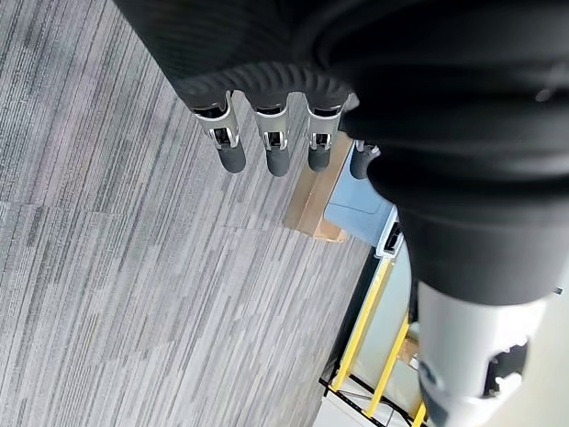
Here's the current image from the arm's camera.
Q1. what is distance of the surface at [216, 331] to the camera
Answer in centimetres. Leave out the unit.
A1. 97.1

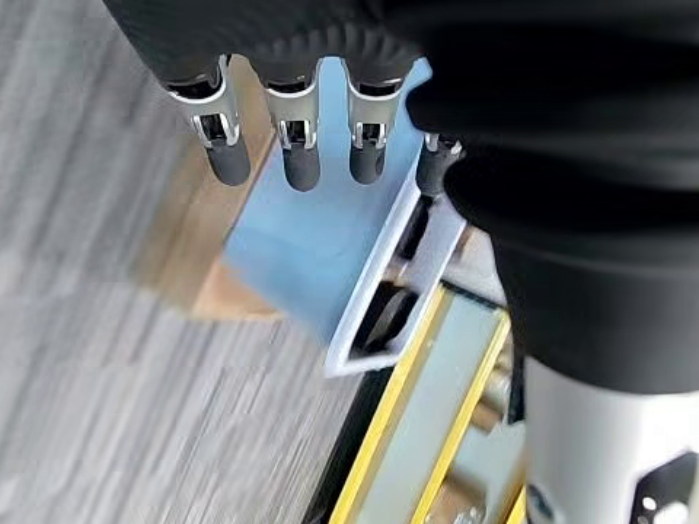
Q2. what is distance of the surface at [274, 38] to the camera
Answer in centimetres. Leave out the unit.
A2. 8.4

